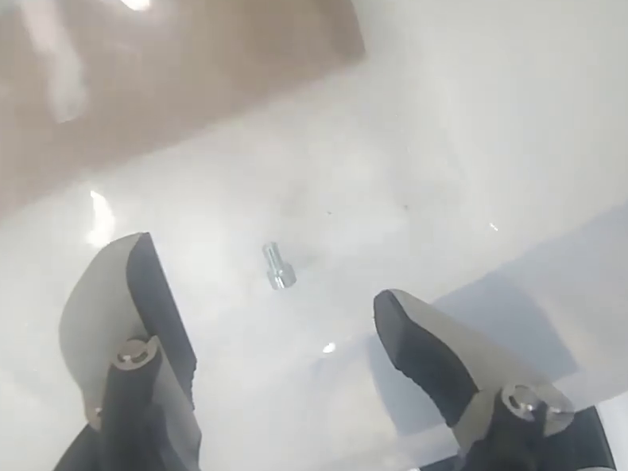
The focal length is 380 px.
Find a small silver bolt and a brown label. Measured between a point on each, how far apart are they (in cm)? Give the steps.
Small silver bolt: at (277, 266), depth ≈ 18.3 cm
Brown label: at (90, 56), depth ≈ 14.8 cm
Difference across the image ≈ 11.1 cm
Depth difference = 18.3 - 14.8 = 3.5 cm
Total distance = √(difference across the image² + depth difference²) = √(11.1² + 3.5²) = 11.6 cm
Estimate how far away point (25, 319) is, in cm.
19.9
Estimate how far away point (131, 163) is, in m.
0.17
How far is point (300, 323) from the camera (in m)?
0.20
